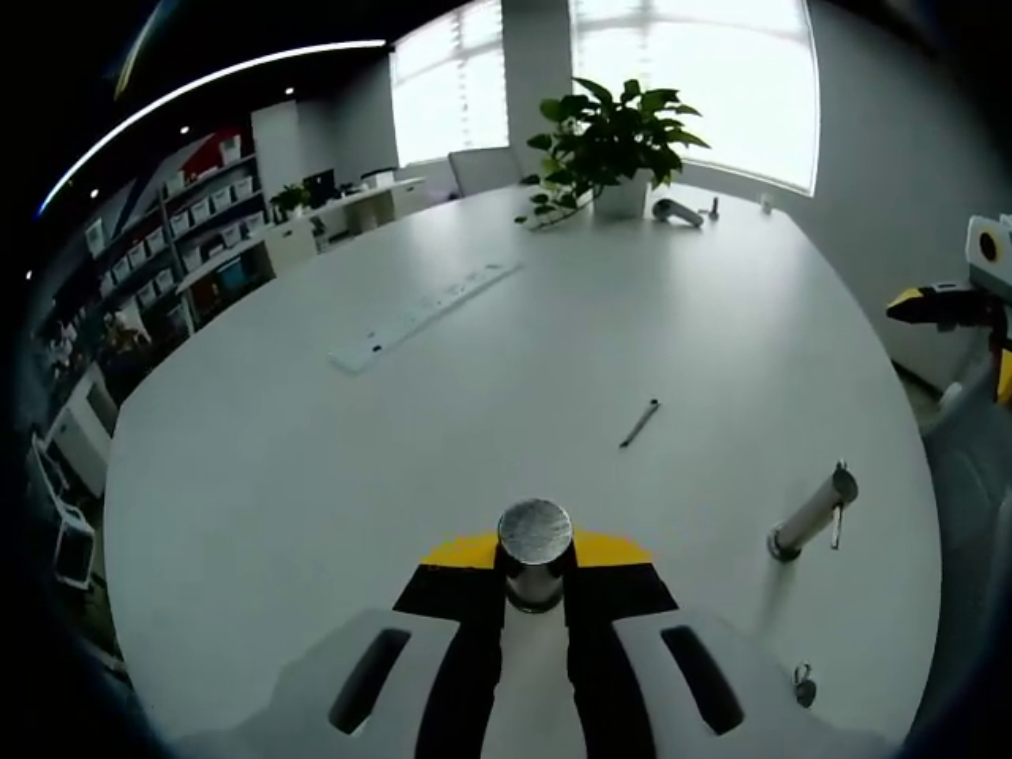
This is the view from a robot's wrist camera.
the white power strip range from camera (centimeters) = 30.9
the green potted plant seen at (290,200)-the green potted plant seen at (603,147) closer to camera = green potted plant seen at (603,147)
